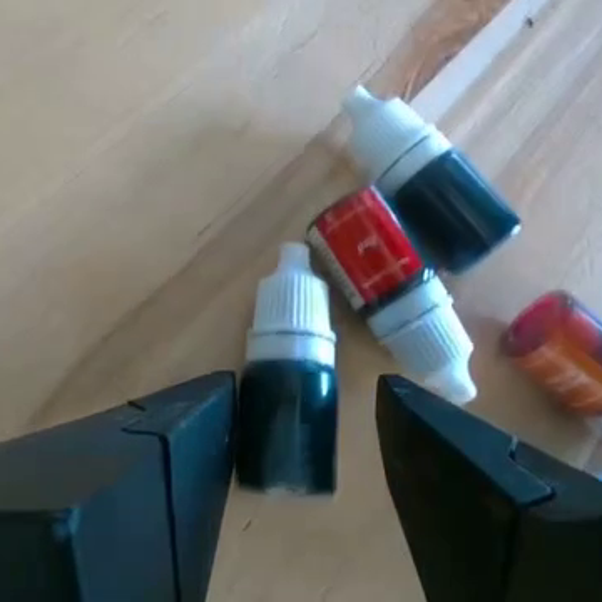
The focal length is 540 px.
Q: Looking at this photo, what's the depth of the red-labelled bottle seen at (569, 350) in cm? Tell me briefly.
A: Around 11.1 cm.
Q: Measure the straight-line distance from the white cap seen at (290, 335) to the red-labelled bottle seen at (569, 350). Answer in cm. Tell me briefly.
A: roughly 5.9 cm
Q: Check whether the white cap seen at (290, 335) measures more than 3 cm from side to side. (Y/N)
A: N.
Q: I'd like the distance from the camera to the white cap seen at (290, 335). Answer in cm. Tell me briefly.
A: It's roughly 10.1 cm from the lens.
